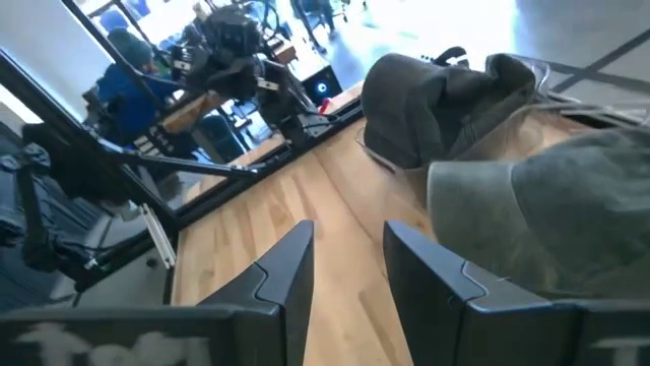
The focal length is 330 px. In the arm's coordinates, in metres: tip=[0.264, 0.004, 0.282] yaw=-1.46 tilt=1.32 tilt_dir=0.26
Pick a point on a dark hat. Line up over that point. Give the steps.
Dark hat: pixel (437, 92)
Where the gripper would land: below the image
Offset right in the image ≈ 0.081 m
Offset up in the image ≈ 0.369 m
Image right, in the arm's axes = (cos(yaw), sin(yaw)) = (cos(-1.46), sin(-1.46)) = (0.111, -0.994)
Image up, in the arm's axes = (-sin(yaw), cos(yaw)) = (0.994, 0.111)
Move = offset right × image right + offset up × image up = 0.081 × (0.111, -0.994) + 0.369 × (0.994, 0.111) = (0.376, -0.040) m
Target = tip + move = (0.264, 0.004) + (0.376, -0.040) = (0.640, -0.036) m
Length of the move = √(0.376² + (-0.040)²) = 0.378 m
Already lined up (within 0.02 m)? 0.378 ≥ 0.02, so no
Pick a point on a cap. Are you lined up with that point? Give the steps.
Cap: pixel (569, 203)
Where the gripper would land: below the image
Offset right in the image ≈ 0.116 m
Offset up in the image ≈ 0.119 m
Image right, in the arm's axes = (cos(yaw), sin(yaw)) = (cos(-1.46), sin(-1.46)) = (0.111, -0.994)
Image up, in the arm's axes = (-sin(yaw), cos(yaw)) = (0.994, 0.111)
Move = offset right × image right + offset up × image up = 0.116 × (0.111, -0.994) + 0.119 × (0.994, 0.111) = (0.131, -0.102) m
Target = tip + move = (0.264, 0.004) + (0.131, -0.102) = (0.395, -0.098) m
Length of the move = √(0.131² + (-0.102)²) = 0.166 m
Lined up (within 0.02 m)? 0.166 ≥ 0.02, so no
